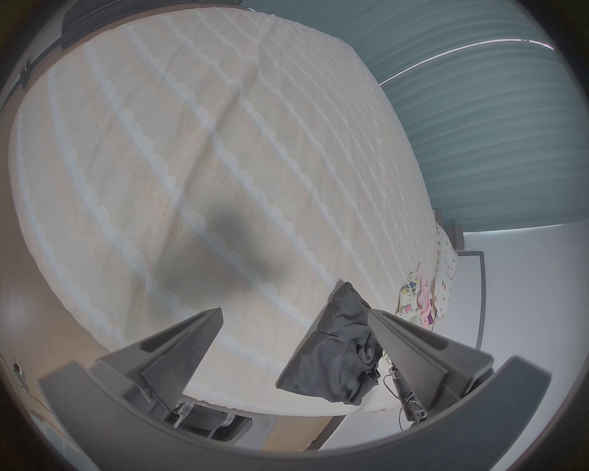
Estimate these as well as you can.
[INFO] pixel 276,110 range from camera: 8.3 in
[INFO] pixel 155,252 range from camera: 4.8 in
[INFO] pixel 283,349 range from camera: 7.6 in
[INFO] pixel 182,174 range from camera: 5.4 in
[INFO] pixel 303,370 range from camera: 7.5 in
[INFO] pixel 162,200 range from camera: 5.0 in
